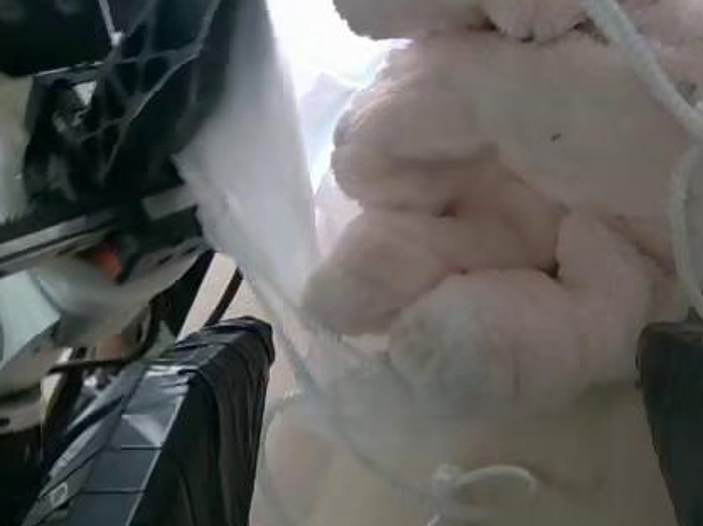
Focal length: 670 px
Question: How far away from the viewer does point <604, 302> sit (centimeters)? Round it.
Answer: 13cm or so.

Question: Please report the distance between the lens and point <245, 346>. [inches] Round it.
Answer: Looks like 4in.

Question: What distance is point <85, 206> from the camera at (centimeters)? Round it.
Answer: Estimated at 17cm.

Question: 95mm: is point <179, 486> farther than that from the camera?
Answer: no

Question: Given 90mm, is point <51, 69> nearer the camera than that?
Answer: no

